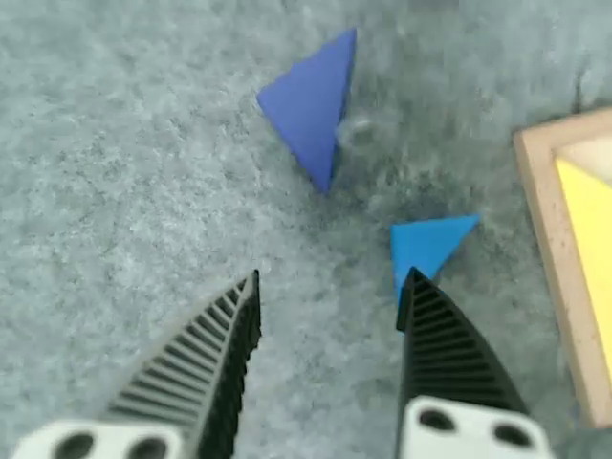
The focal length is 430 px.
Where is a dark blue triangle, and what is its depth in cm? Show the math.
Pixel: (302, 104)
Edge pixels: (258, 95), (342, 111)
Size in the image = sqrt((342 - 258)^2 + (111 - 95)^2) = 86 px
Actual size ≈ 3.4 cm
Distance from the camera = focal length * actual size / size in the image = 430 * 3.4 / 86 = 17.0 cm
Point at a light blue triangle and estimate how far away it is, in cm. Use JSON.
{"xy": [424, 244], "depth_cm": 16.7}
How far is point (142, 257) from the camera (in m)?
0.18
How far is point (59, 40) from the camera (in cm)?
18.2
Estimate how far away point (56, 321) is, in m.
0.19
